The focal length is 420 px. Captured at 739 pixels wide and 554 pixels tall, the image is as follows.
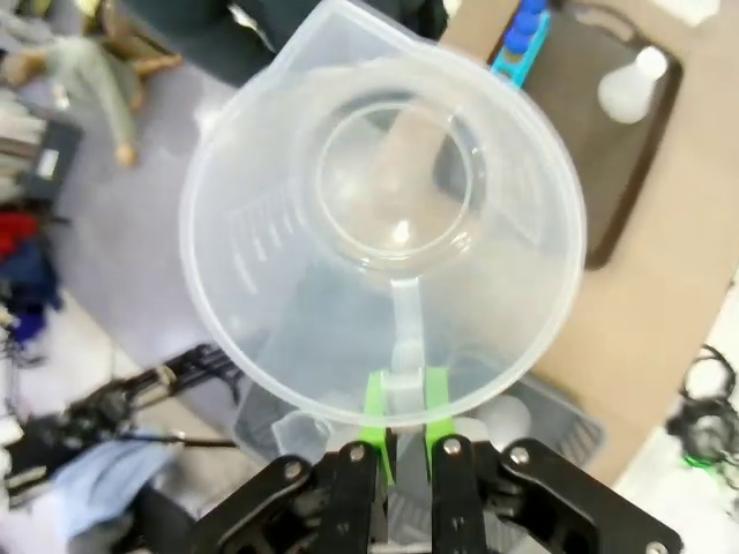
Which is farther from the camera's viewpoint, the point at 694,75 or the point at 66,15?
the point at 66,15

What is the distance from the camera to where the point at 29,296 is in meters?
1.978

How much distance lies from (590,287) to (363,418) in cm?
54.8

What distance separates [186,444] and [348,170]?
4.165ft

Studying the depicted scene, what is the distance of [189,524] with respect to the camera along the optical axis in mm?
1400

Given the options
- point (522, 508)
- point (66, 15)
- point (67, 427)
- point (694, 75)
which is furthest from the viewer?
point (66, 15)

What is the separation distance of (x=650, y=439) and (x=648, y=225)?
1.395ft

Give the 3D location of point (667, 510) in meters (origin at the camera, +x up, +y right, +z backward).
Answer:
(-0.467, 0.609, -0.613)

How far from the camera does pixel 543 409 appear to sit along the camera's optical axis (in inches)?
22.62

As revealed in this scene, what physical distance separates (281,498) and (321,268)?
0.313 feet

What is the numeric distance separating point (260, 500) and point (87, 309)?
256.4cm

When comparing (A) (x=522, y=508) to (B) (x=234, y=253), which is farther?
(B) (x=234, y=253)

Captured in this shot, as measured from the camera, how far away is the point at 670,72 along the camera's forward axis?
0.483 meters

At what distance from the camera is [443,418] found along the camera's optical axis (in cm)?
11.3

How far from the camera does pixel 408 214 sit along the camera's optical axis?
185 millimetres

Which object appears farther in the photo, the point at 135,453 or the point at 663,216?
the point at 135,453

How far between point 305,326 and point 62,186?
2.804 meters

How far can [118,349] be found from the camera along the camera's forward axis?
78.37 inches

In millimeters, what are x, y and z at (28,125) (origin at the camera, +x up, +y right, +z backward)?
(875, -1896, -1630)

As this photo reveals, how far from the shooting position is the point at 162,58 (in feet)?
5.618

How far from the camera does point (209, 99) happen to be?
1744 millimetres

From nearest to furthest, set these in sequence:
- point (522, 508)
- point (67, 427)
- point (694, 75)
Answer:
point (522, 508) < point (694, 75) < point (67, 427)

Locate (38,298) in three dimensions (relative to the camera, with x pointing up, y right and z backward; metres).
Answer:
(-0.092, -2.069, -2.024)
